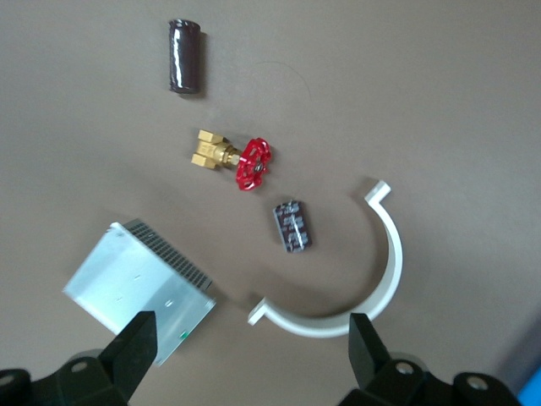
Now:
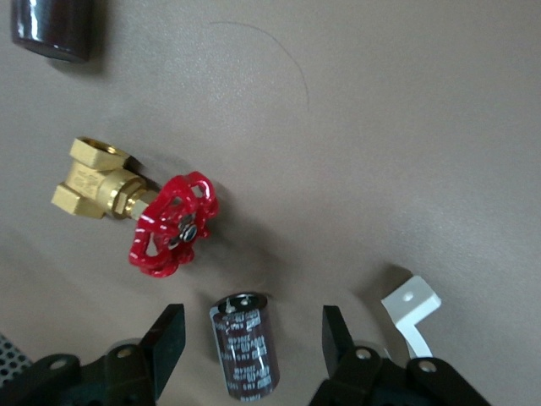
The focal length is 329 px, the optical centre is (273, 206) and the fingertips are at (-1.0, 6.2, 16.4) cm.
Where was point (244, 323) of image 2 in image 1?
[291, 210]
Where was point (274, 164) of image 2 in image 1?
[296, 130]
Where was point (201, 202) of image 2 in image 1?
[263, 152]
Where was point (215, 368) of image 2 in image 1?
[277, 246]
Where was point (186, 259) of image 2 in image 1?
[258, 182]
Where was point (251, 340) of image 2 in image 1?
[295, 218]
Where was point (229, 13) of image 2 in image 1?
[264, 57]
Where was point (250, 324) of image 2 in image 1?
[294, 210]
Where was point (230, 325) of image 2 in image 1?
[284, 211]
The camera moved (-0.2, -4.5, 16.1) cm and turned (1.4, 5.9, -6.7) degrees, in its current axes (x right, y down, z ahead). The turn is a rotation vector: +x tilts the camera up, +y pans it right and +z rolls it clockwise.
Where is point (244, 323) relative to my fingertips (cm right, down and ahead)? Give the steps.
Same point in image 1: (291, 210)
Lens distortion: small
With the camera's turn undone = (291, 210) rotated by (-1.4, -5.9, 6.7) degrees = (256, 218)
Disparity in y = 218 - 323 = -105 px
Pixels from centre = 218 - 206 = 12 px
Depth = (focal length * move down - pixels from centre * move ahead) / disparity = (329 * (-4.5) - 12 * 16.1) / (-105) = (-1480.5 - 193.2) / (-105) = -1673.7 / (-105) = 15.9 cm
Right of the camera = (x - centre x) * depth / focal length = (244 - 273) * 15.9 / 329 = -1.4 cm
Down from the camera = (y - centre y) * depth / focal length = (323 - 206) * 15.9 / 329 = 5.7 cm
From the fingertips = (right, down, depth) - fingertips = (-1.4, 5.7, 15.9) - (-1.0, 6.2, 16.4) = (-0.4, -0.5, -0.5) cm
Between the fingers? yes
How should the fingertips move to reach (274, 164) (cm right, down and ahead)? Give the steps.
Same point in image 1: (296, 130)
Lens distortion: small, but the point shifts too little to triangulate reliably
Depth: about 17.3 cm
Right of the camera = (x - centre x) * depth / focal length = (274 - 273) * 17.3 / 329 = 0.1 cm
Down from the camera = (y - centre y) * depth / focal length = (164 - 206) * 17.3 / 329 = -2.2 cm
From the fingertips = (right, down, depth) - fingertips = (0.1, -2.2, 17.3) - (-1.0, 6.2, 16.4) = (1.1, -8.4, 0.9) cm
Between the fingers? no
